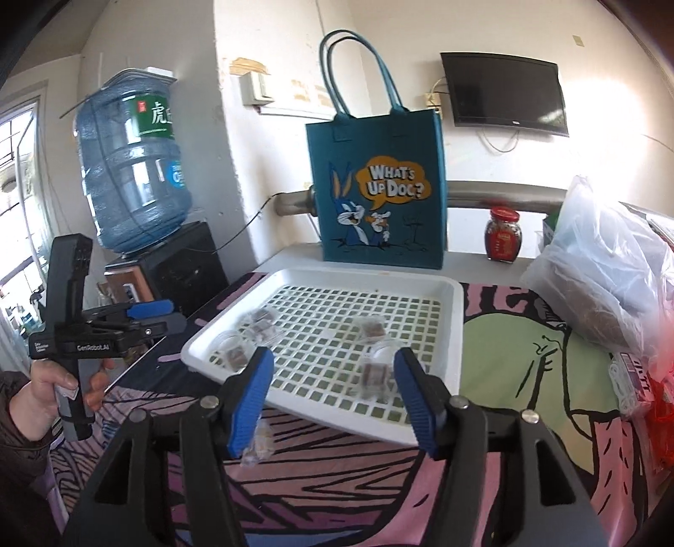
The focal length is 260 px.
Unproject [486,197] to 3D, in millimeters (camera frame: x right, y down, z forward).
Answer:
(323, -183, 457)

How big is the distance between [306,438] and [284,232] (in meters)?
0.592

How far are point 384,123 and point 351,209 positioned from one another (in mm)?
187

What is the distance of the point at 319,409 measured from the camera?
0.645ft

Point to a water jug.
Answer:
[130,168]

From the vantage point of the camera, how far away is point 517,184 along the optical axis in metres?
0.426

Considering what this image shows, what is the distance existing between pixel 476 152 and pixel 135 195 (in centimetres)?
159.2

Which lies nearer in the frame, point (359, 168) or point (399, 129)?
point (399, 129)

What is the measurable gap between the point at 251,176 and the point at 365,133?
0.977ft

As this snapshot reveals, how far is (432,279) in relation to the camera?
1.167ft

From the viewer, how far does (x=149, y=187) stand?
0.400 metres

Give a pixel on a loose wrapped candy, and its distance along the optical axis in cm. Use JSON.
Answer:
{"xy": [258, 446], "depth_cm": 20.1}

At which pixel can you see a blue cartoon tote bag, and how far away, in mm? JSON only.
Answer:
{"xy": [379, 189], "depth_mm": 466}

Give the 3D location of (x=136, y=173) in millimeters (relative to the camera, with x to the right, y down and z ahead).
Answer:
(-391, -220, 367)

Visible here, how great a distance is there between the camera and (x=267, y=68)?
52.9cm

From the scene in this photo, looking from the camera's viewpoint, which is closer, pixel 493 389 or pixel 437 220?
pixel 493 389

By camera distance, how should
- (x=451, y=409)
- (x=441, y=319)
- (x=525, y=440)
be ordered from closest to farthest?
(x=525, y=440), (x=451, y=409), (x=441, y=319)

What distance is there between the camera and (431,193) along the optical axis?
0.414 meters

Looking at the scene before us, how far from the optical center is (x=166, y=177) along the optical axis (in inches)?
17.04

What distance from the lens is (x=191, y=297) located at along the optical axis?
0.527 metres

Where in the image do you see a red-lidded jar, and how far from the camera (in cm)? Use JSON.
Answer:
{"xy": [502, 235], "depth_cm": 41.9}

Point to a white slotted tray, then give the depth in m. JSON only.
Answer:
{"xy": [453, 328], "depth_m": 0.258}
